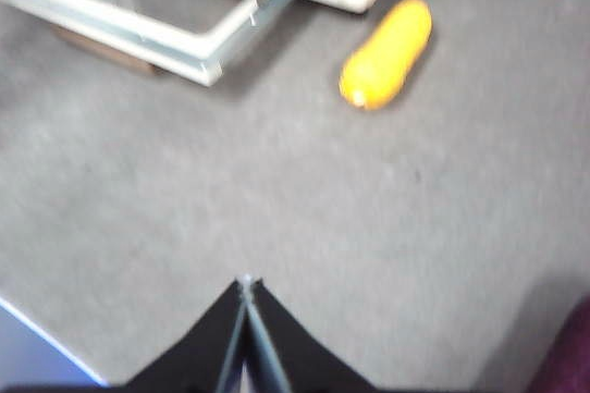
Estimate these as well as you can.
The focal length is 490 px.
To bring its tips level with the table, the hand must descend 8 inches.
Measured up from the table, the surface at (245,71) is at 0 inches.
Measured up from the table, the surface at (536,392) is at 1 inch.
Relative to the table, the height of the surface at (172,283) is 0 inches.
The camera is 13 inches above the table.
